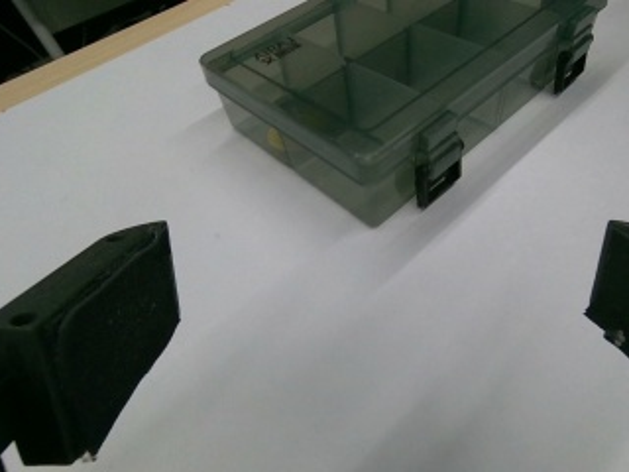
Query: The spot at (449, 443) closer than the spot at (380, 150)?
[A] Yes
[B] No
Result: [A]
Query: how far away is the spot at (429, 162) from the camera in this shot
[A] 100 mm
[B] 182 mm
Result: [B]
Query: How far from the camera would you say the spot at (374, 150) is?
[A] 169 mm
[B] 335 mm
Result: [A]
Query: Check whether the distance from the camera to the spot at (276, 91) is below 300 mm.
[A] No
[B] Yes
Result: [B]
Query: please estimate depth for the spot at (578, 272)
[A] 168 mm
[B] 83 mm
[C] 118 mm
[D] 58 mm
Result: [A]
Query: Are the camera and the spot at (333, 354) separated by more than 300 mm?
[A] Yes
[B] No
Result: [B]
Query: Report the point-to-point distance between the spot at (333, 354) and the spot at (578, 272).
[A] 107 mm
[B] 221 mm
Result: [A]
